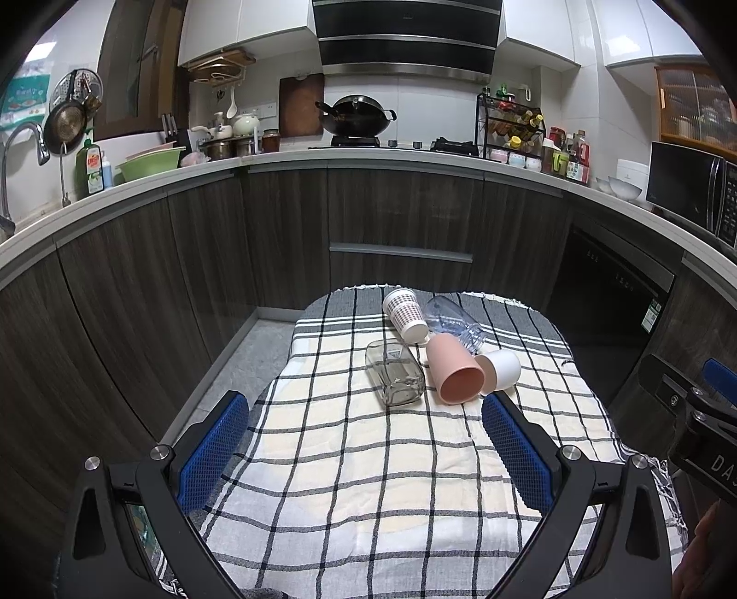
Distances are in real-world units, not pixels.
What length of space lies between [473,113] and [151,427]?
201.3 centimetres

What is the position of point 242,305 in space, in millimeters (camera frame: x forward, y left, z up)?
(1221, 567, 33)

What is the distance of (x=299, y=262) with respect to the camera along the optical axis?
122.2 centimetres

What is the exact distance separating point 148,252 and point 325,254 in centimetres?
72.7

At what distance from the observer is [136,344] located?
0.592 metres

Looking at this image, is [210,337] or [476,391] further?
[210,337]

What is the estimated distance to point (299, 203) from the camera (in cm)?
107.4

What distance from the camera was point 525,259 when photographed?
1.060 m

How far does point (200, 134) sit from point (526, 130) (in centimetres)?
179.9

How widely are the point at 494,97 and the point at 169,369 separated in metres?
1.869

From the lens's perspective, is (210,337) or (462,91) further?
(462,91)

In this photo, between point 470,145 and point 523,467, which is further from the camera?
point 470,145

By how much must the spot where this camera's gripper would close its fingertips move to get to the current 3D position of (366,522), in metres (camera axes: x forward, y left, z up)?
(0.120, -0.001, -0.197)

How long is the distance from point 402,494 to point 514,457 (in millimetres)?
263

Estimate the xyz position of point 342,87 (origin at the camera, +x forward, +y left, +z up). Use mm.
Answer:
(1220, 133, 1270)

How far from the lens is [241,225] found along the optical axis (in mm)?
1108

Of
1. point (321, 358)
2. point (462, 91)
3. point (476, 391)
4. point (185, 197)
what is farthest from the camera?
point (462, 91)

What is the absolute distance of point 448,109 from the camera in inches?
47.98

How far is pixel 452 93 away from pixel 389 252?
1.031m

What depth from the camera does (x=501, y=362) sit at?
0.394 metres

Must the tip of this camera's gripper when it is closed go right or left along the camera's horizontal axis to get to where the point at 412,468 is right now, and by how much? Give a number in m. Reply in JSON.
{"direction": "right", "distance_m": 0.060}

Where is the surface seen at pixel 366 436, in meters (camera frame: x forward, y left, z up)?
(0.358, -0.002, -0.167)

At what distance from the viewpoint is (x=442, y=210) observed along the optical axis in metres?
1.019

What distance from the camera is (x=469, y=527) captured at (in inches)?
9.39

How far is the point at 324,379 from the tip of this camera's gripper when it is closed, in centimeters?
33.4

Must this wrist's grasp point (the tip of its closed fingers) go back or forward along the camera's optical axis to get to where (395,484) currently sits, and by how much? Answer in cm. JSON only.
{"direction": "forward", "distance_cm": 16.5}

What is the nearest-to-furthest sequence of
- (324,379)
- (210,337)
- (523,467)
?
1. (523,467)
2. (324,379)
3. (210,337)
